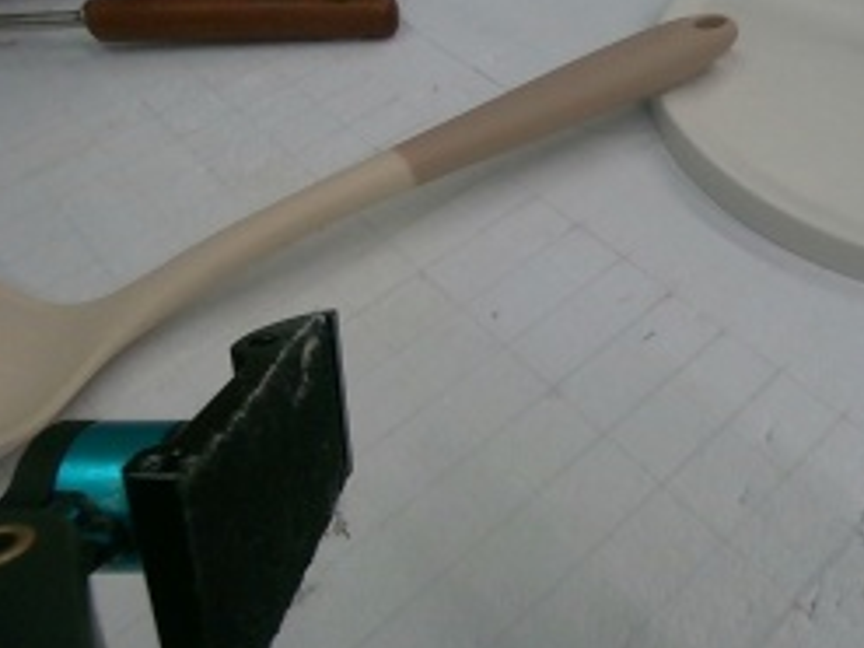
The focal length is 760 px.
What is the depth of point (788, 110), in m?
0.26
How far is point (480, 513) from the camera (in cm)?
18.3
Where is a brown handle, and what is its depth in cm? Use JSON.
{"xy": [316, 15], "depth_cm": 30.6}
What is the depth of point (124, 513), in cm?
7.3
